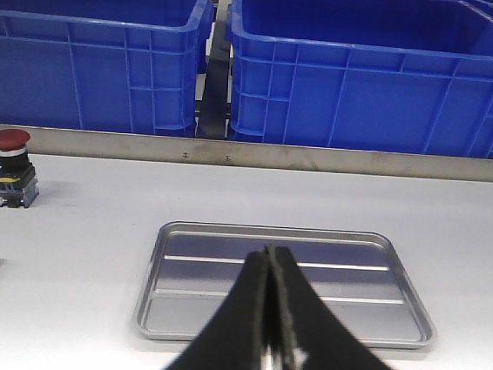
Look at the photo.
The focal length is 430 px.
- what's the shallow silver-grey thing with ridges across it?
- it looks like an empty metal-coloured tray.
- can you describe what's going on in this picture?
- a shallow silver-grey tray sits on a white surface, with a dark, blurry gripper part poking in from the bottom. two big blue bins are lined up behind the surface, and there's a small black and red object off to the left.
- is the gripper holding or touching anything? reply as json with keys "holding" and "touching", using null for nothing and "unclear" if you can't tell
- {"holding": null, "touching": "unclear"}
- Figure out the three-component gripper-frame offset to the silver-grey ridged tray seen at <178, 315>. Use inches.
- 2.8 inches left, 6.3 inches down and 7.1 inches forward to get there.
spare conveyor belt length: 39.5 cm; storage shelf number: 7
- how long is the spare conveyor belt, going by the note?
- the spare conveyor belt is 39.5 cm long.
